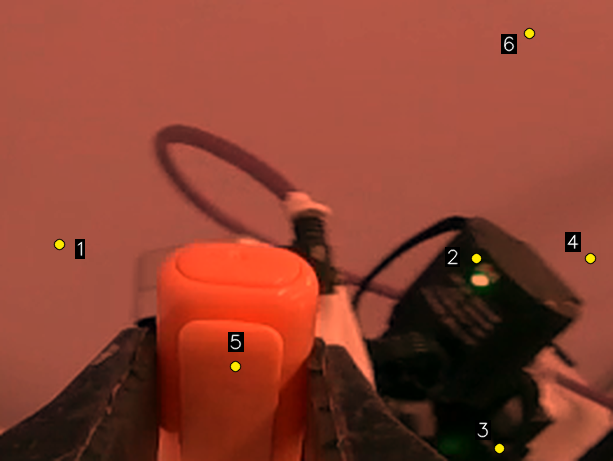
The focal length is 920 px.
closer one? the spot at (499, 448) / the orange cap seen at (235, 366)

the orange cap seen at (235, 366)

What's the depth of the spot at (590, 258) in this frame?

31.5 in

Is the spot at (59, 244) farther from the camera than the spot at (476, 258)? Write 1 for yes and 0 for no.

1

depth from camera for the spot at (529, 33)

28.5 in

